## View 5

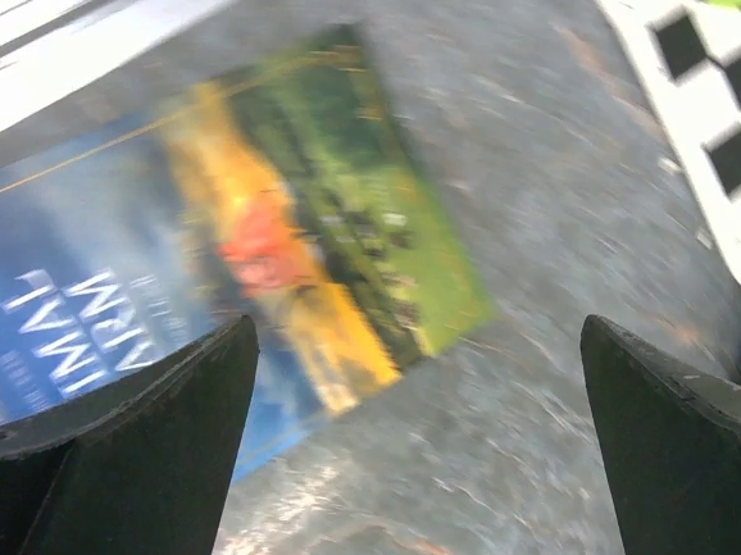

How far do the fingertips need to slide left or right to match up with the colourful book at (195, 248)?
Left: 9 centimeters.
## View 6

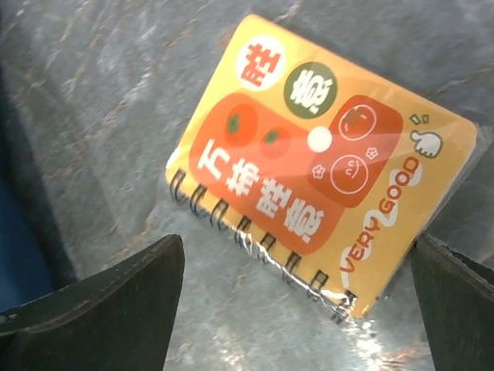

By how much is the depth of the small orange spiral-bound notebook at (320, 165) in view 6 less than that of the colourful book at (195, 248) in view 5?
7 centimeters.
